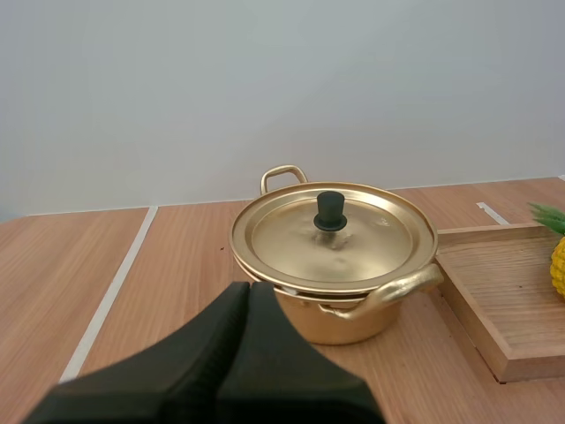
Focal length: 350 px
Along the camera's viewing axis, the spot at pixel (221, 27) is 38.7 centimetres out.
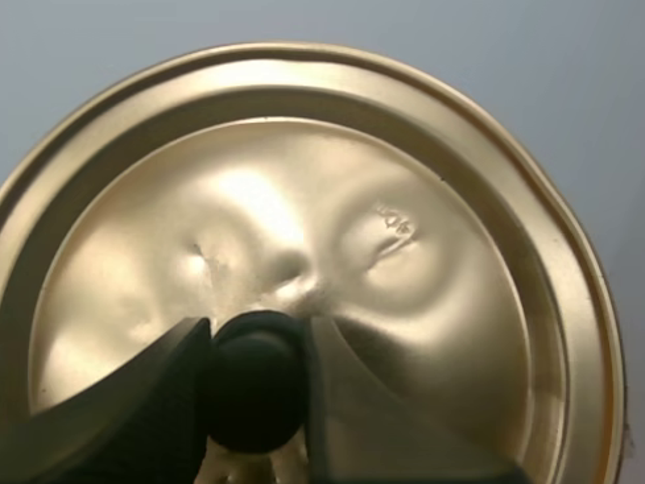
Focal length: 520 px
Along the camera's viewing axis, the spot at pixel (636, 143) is 38.5 centimetres out.
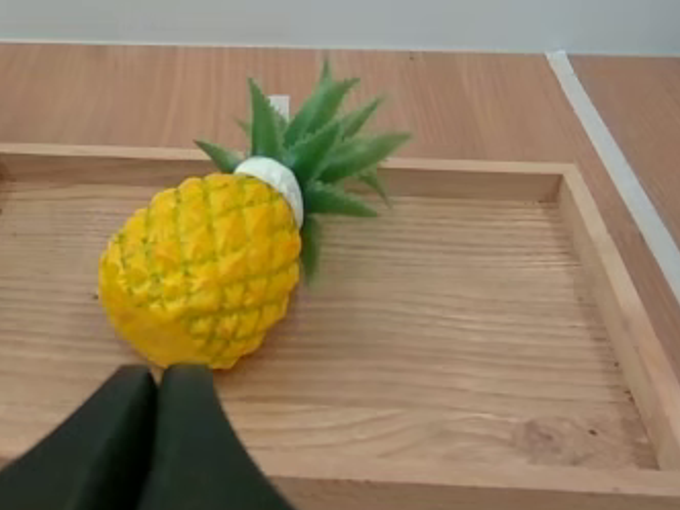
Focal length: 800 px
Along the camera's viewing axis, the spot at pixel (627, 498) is 23.2 centimetres out.
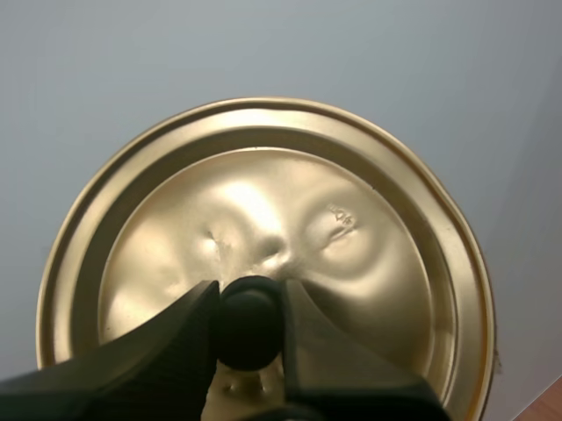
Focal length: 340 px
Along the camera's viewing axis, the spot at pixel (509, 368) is 48.1 centimetres out.
